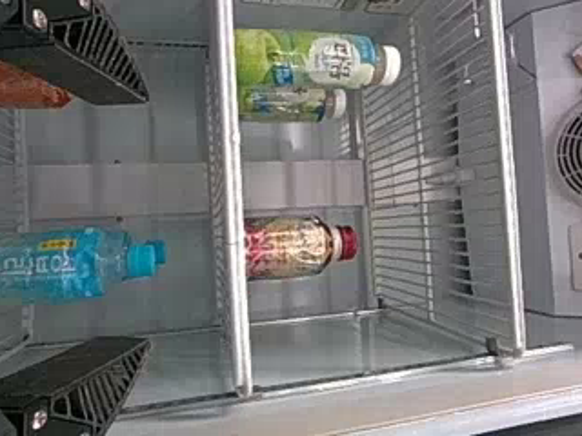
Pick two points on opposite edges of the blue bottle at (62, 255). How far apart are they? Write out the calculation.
Real size ≈ 6.0 cm
Edges: (61, 231), (65, 300)
Size in the image = √((65 − 61)² + (300 − 231)²) = 69 px
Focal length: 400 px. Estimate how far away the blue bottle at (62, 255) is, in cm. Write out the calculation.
Depth = focal length × real size ÷ size in the image = 400 × 6.0 ÷ 69 = 34.8 cm
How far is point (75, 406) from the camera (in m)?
0.13
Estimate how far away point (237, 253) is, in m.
0.33
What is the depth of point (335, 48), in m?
0.38
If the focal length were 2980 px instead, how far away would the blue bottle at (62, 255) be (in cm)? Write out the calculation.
Depth = focal length × real size ÷ size in the image = 2980 × 6.0 ÷ 69 = 259.1 cm
